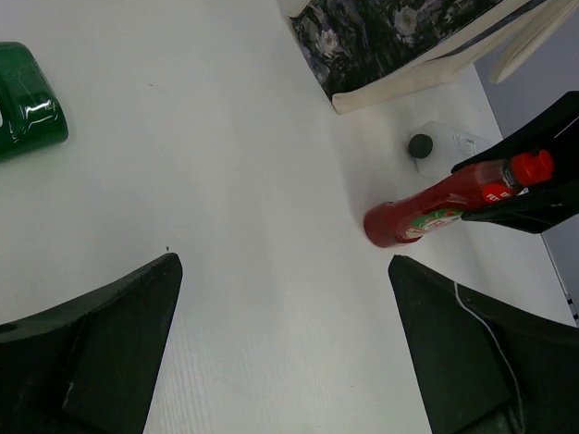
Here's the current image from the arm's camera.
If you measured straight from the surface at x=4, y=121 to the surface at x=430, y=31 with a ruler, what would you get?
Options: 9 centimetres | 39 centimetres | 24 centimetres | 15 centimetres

39 centimetres

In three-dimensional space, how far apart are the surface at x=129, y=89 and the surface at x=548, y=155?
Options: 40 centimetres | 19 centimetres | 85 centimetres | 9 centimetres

40 centimetres

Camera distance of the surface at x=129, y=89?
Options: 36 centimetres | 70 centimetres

36 centimetres

